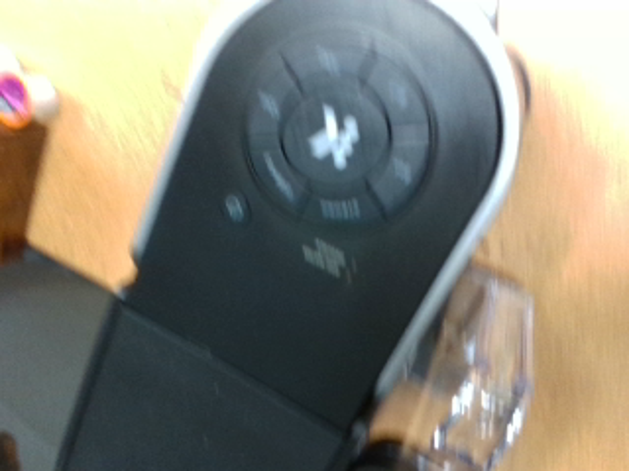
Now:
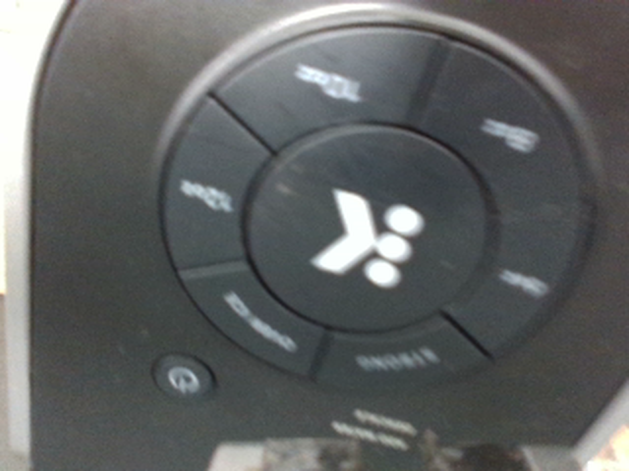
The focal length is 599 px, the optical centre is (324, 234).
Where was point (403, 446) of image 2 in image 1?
[337, 269]
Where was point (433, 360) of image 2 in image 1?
[358, 213]
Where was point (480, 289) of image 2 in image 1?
[383, 171]
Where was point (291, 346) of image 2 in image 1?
[290, 193]
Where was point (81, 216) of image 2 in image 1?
[211, 104]
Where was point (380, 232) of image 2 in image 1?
[340, 130]
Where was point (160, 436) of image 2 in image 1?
[214, 245]
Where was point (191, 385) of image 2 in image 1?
[238, 213]
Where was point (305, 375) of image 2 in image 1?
[294, 214]
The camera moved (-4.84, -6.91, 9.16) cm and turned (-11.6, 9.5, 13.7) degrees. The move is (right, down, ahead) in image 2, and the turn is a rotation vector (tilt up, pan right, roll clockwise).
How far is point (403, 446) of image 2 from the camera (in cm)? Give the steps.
Match in image 1: (337, 269)
Lens distortion: small
Corrected for the turn = (337, 269) rotated by (11.6, -9.5, -13.7) degrees = (231, 156)
Shift in y = 156 - 446 = -290 px
Pixels from centre = 156 - 234 = -78 px
Depth = (focal length · move down - pixels from centre · move ahead) / shift = (599 · (-6.91) - (-78) · 9.16) / (-290) = (-4139.09 - (-714.48)) / (-290) = -3424.61 / (-290) = 11.8 cm
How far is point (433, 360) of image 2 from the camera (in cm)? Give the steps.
Match in image 1: (358, 213)
Lens distortion: small
Corrected for the turn = (358, 213) rotated by (11.6, -9.5, -13.7) degrees = (237, 94)
Shift in y = 94 - 360 = -266 px
Pixels from centre = 94 - 234 = -140 px
Depth = (focal length · move down - pixels from centre · move ahead) / shift = (599 · (-6.91) - (-140) · 9.16) / (-266) = (-4139.09 - (-1282.4)) / (-266) = -2856.69 / (-266) = 10.7 cm
